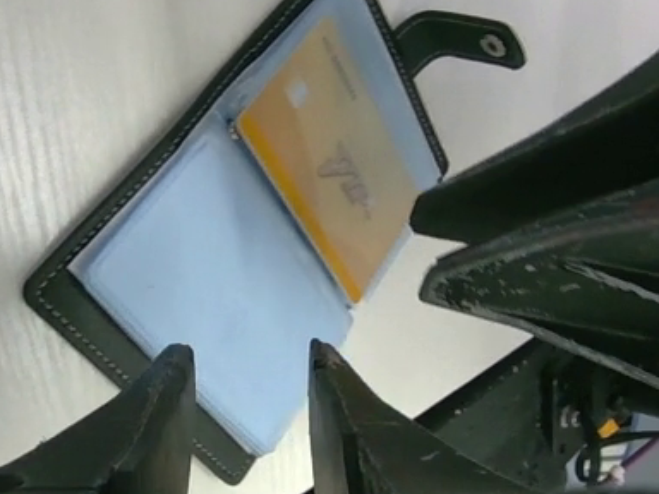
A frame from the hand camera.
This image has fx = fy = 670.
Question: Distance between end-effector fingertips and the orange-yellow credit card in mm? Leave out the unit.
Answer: 98

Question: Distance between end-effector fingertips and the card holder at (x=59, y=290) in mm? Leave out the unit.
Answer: 57

